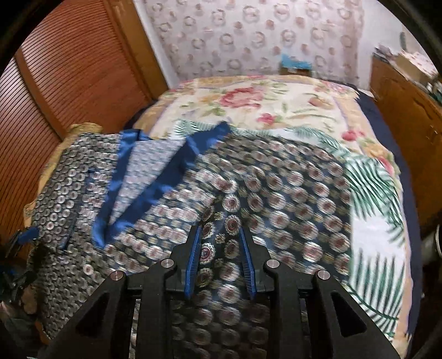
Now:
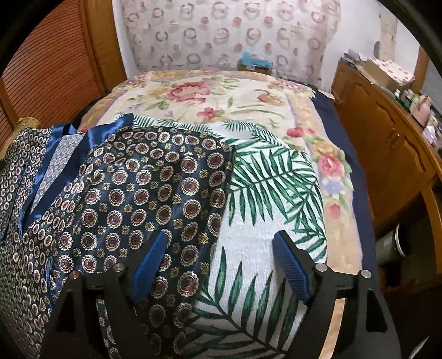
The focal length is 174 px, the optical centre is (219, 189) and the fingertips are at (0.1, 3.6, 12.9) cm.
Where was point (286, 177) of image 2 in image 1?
[376, 182]
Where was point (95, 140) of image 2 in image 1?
[199, 147]
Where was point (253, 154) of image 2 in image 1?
[351, 163]
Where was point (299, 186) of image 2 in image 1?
[385, 189]
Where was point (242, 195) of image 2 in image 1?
[353, 197]
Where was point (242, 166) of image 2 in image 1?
[347, 173]
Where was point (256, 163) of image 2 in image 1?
[355, 171]
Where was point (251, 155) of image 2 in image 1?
[349, 164]
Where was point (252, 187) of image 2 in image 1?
[358, 190]
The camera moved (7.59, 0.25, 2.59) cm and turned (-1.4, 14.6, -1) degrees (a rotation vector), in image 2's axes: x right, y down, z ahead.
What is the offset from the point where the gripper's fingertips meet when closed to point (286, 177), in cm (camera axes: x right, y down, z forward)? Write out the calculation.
In image 1: (376, 182)
Lens distortion: too large to triangulate
Depth by eye: about 15.0 cm
Right of the camera: about 6.1 cm
Down from the camera: about -1.0 cm
Offset = (right, down, depth) - fingertips = (6.1, -1.0, 15.0) - (0.1, 3.6, 12.9) = (6.0, -4.6, 2.1) cm
Between the fingers? no
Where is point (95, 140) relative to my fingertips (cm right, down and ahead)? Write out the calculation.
In image 1: (199, 147)
Lens distortion: too large to triangulate
Depth by eye: about 16.9 cm
Right of the camera: about -15.3 cm
Down from the camera: about -6.0 cm
Offset = (right, down, depth) - fingertips = (-15.3, -6.0, 16.9) - (0.1, 3.6, 12.9) = (-15.4, -9.6, 4.0) cm
Between the fingers? no
